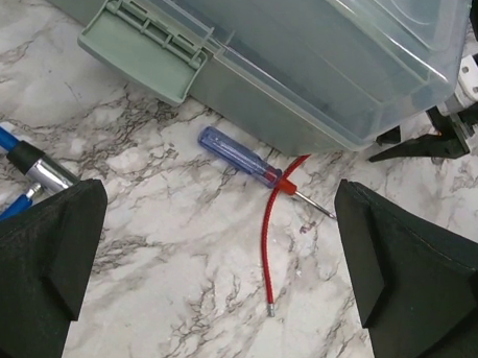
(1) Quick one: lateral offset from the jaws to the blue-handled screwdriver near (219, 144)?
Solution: Looks like 1.2 cm to the left.
